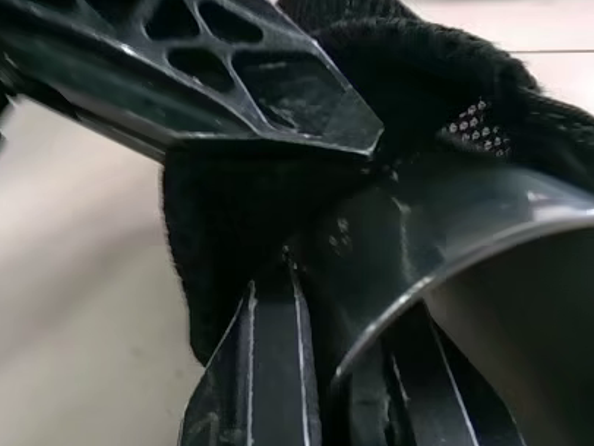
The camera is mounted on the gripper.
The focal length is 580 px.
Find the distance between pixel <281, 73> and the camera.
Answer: 85 mm
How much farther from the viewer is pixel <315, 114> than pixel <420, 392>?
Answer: 20 mm
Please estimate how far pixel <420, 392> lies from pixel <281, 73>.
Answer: 48 mm
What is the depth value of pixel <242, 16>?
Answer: 84 mm
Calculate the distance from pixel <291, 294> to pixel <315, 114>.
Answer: 27 mm
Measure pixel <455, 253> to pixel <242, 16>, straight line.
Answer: 46 mm
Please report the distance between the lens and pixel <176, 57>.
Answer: 79 mm
